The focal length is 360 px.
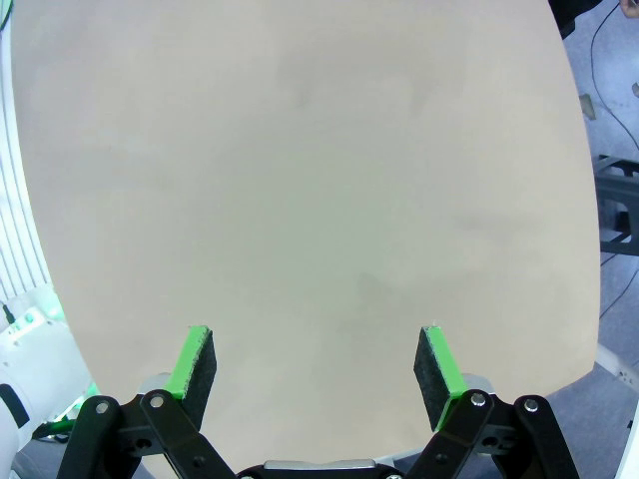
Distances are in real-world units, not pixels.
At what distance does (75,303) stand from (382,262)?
1.051 ft

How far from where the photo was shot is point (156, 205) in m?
0.302

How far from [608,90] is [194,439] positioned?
5.870 ft

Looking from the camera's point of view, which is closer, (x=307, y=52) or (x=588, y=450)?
(x=307, y=52)

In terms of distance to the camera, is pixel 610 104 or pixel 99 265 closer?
pixel 99 265

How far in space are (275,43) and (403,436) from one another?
1.395ft

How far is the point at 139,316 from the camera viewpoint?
0.322 meters

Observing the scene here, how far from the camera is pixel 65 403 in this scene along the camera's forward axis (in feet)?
1.352

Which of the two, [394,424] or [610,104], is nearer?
[394,424]

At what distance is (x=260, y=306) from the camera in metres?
0.325

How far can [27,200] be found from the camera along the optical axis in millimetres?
421

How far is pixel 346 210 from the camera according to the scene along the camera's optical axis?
310 mm

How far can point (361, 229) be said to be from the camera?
1.030 feet

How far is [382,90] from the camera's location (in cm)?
29.0

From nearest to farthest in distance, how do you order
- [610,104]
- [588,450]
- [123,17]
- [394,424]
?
[123,17] → [394,424] → [610,104] → [588,450]

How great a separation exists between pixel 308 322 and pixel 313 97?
0.665 ft

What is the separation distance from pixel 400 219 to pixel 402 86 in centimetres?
11.9

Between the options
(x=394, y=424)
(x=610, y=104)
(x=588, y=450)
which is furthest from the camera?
(x=588, y=450)

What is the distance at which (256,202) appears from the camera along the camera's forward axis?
0.306m

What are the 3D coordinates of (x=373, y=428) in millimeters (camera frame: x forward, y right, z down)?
(359, 58, 200)

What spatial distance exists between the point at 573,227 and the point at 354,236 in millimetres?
243

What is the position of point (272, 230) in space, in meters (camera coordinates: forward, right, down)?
(0.311, -0.043, -0.014)

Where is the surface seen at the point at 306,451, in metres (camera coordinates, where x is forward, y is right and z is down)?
(0.362, -0.017, 0.232)
